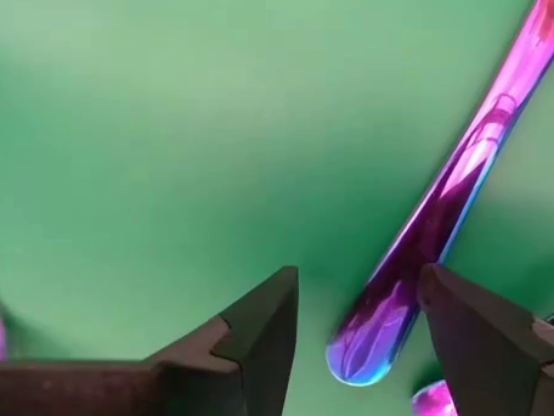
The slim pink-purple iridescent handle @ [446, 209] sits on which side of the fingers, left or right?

right

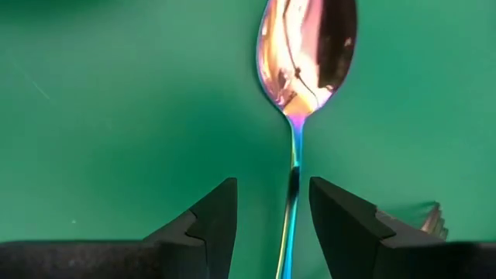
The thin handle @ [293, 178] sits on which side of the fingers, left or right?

right

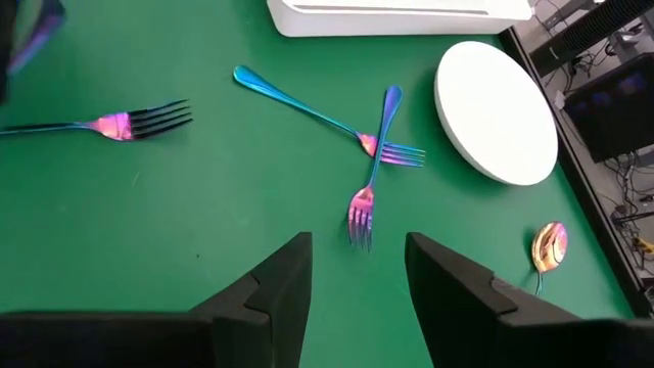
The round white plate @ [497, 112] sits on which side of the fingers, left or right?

right

